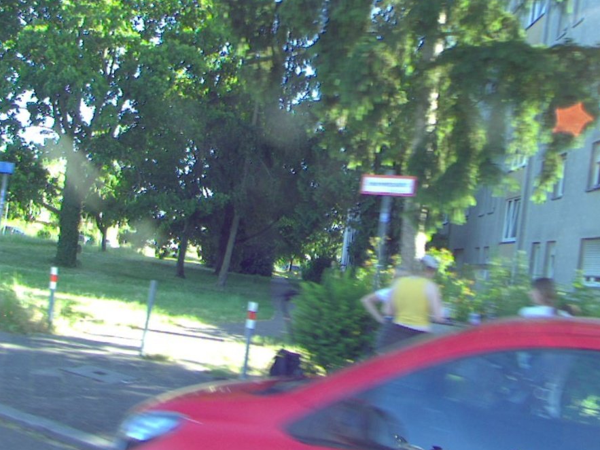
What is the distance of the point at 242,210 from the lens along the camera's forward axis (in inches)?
1135

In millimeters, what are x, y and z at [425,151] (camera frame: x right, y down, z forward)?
(1686, -953, 9485)

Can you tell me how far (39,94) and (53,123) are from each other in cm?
564

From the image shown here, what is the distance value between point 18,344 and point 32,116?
21.4m

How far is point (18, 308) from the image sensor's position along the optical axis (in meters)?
9.14

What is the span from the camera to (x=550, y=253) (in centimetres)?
2225

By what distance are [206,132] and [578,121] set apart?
2381cm

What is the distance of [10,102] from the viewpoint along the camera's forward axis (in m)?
23.8

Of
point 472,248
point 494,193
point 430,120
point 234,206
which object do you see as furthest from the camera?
point 472,248

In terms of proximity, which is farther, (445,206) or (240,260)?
(240,260)

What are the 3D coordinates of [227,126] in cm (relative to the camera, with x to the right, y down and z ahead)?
(-341, -439, 3109)

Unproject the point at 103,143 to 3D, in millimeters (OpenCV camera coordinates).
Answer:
(-7623, -3036, 25355)

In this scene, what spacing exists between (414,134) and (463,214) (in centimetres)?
178

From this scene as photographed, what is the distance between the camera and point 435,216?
30.5ft

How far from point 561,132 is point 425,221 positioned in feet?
6.31

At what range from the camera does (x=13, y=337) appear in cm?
857

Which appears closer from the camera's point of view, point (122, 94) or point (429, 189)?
point (429, 189)

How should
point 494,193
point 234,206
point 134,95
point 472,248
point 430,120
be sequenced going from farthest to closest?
1. point 472,248
2. point 234,206
3. point 134,95
4. point 430,120
5. point 494,193

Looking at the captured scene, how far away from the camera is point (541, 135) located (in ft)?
34.7

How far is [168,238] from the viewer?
44667mm

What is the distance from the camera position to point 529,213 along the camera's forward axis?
24.2 m

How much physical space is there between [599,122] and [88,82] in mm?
17791

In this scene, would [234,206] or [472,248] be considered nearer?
[234,206]
